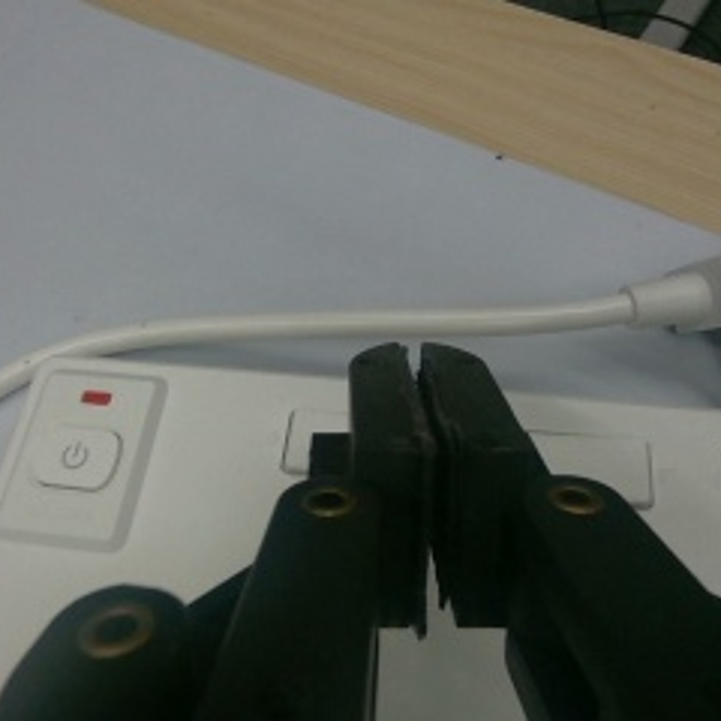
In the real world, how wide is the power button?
13 mm
